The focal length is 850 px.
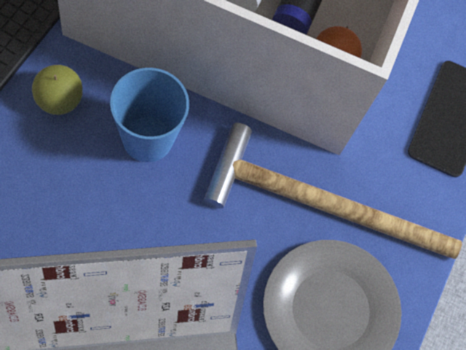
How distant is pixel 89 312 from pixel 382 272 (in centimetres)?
37.1

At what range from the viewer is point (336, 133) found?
106.5cm

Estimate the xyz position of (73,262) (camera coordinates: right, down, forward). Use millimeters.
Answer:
(-151, 82, 802)

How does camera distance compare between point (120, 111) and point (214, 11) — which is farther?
point (120, 111)

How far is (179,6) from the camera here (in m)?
0.950

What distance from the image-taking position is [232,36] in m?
0.960

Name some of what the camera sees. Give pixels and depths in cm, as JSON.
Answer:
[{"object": "phone", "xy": [443, 123], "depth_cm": 114.2}, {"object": "cup", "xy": [148, 112], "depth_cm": 108.9}]

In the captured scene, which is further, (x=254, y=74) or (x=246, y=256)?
(x=254, y=74)

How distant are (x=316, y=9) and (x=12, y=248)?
473 mm

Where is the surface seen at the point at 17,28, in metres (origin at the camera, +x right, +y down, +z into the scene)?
(-0.281, -0.190, 1.106)

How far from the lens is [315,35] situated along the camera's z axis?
3.845 feet

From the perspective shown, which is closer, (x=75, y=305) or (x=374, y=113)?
(x=75, y=305)

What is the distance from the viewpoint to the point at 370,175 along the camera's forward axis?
111.1 centimetres

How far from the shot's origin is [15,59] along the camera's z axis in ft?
3.590

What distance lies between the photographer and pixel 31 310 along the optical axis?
879mm

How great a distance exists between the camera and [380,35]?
3.867 feet

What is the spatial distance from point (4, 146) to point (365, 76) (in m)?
0.459

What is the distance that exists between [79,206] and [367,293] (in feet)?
1.217
